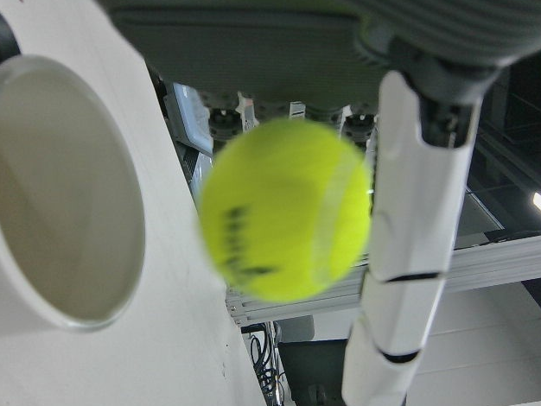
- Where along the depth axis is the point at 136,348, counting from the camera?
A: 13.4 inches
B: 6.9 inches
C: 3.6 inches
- A: 13.4 inches
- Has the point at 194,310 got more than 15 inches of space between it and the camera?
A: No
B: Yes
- B: Yes
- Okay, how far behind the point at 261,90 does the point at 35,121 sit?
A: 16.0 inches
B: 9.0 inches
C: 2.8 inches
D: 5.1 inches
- C: 2.8 inches
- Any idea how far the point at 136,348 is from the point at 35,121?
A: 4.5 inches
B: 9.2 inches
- B: 9.2 inches
